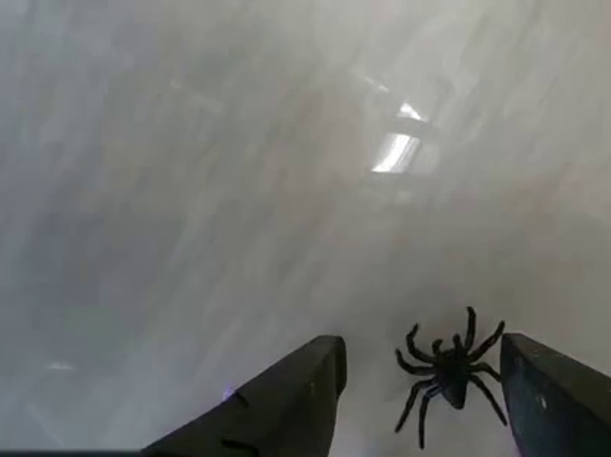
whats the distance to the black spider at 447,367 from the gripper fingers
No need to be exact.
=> 1 cm
